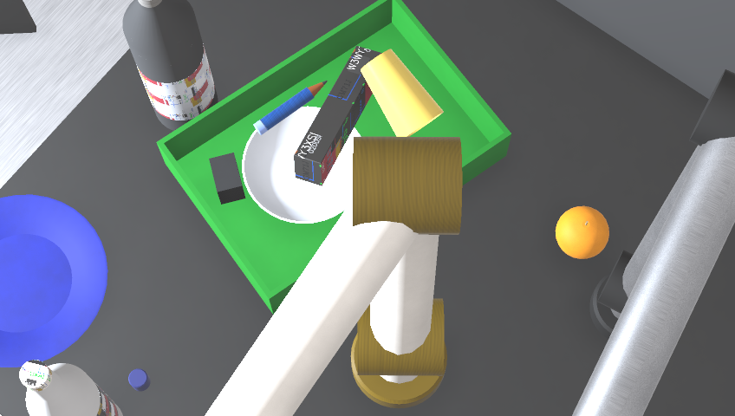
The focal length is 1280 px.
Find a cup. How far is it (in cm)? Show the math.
Location: (400, 94)
Edge pixels: (374, 59), (422, 127)
Apparent size = √((422 - 374)² + (127 - 59)²) = 83 px
Physical size ≈ 10.8 cm
Depth = focal length · physical size / apparent size = 1280 · 10.8 / 83 = 166.6 cm
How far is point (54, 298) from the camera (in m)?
1.663
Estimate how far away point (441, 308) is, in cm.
148.6
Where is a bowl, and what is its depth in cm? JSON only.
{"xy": [281, 181], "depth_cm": 171.3}
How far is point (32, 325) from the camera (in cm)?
165.1
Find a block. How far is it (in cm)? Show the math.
Location: (227, 178)
Edge pixels: (221, 155), (233, 201)
Apparent size = √((233 - 221)² + (201 - 155)²) = 48 px
Physical size ≈ 6.4 cm
Depth = focal length · physical size / apparent size = 1280 · 6.4 / 48 = 170.7 cm
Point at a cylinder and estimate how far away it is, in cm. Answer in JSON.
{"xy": [139, 380], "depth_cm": 160.4}
